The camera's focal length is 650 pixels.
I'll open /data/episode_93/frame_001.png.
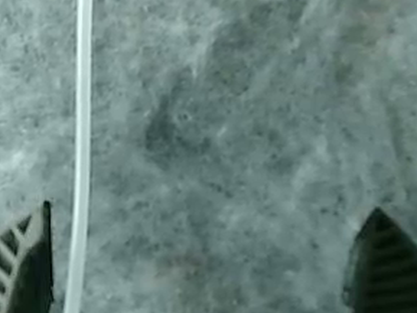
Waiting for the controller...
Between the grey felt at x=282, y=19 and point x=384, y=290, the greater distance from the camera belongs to the grey felt at x=282, y=19.
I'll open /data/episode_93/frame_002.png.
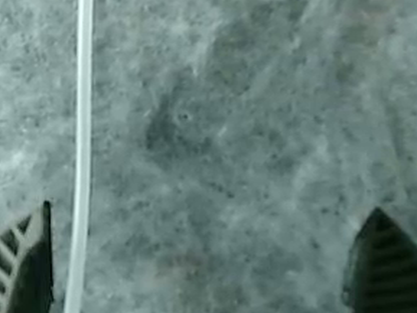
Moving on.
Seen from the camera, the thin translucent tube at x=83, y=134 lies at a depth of 130 mm.
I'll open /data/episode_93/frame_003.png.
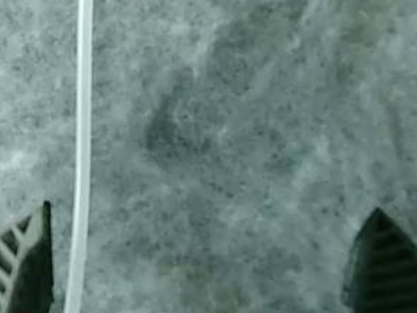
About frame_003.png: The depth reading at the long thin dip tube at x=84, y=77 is 130 mm.
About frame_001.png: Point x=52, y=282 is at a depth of 120 mm.
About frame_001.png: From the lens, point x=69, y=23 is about 130 mm away.
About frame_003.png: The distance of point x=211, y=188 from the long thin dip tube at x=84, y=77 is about 34 mm.
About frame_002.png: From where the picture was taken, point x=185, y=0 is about 130 mm away.
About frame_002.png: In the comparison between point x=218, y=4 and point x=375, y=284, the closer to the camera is point x=375, y=284.
